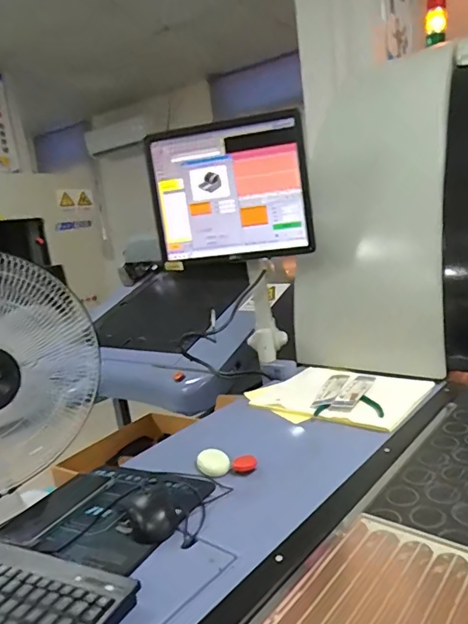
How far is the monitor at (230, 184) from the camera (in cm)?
108.8
